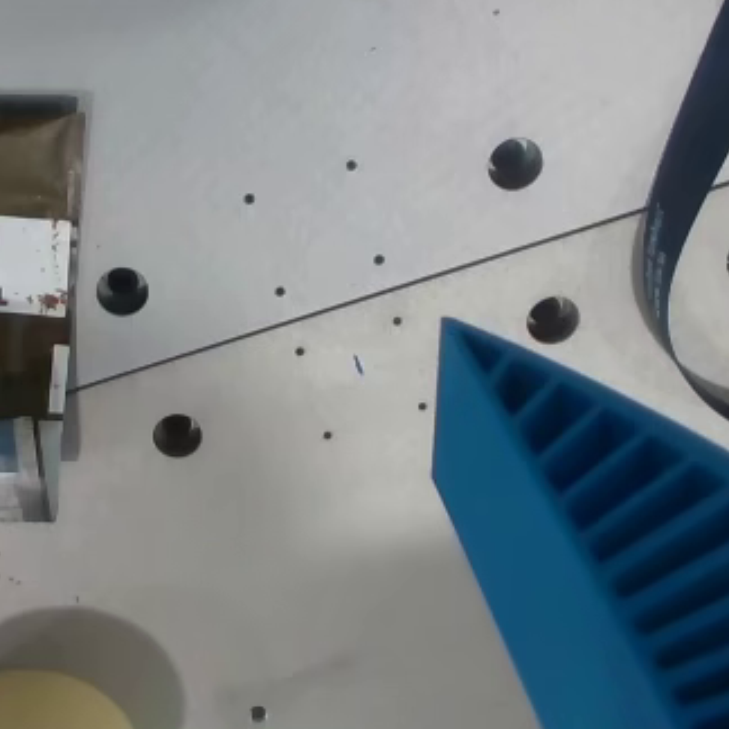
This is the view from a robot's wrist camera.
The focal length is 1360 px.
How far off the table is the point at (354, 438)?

0.0 inches

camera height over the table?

17.3 inches

